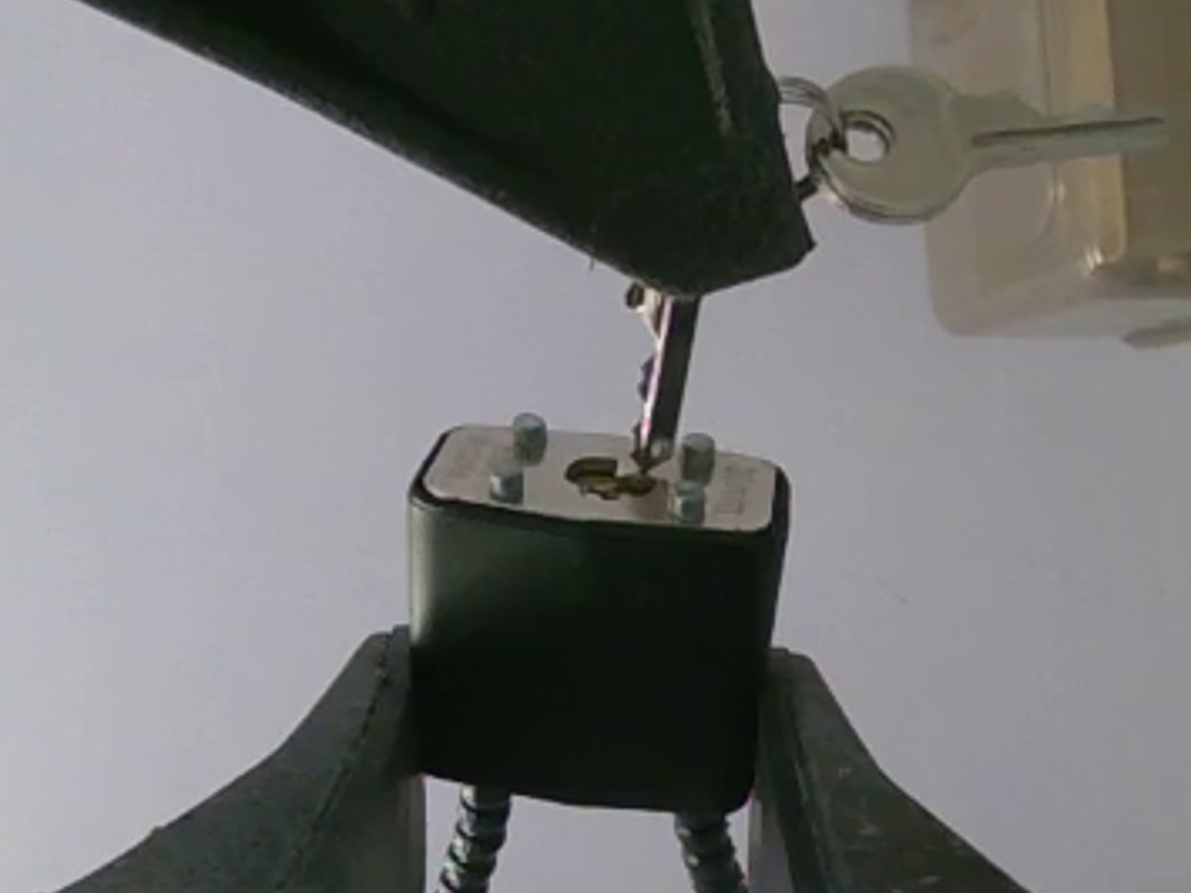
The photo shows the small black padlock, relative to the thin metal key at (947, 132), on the left.
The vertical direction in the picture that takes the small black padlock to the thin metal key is up.
